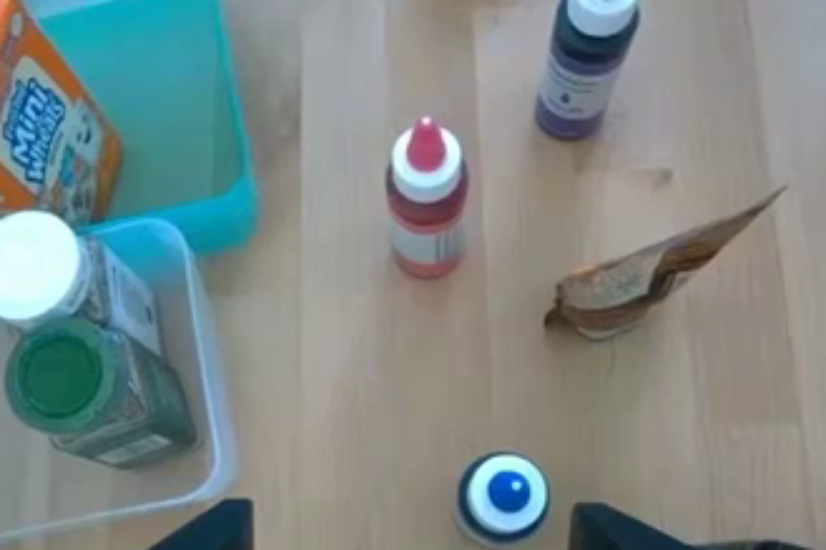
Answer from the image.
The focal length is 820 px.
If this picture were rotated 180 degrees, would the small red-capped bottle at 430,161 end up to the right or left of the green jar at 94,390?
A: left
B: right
A

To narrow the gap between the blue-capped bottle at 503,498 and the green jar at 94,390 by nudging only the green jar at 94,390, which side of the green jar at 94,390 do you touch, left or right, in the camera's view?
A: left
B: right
A

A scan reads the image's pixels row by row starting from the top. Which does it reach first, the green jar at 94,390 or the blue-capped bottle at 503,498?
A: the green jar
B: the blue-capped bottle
A

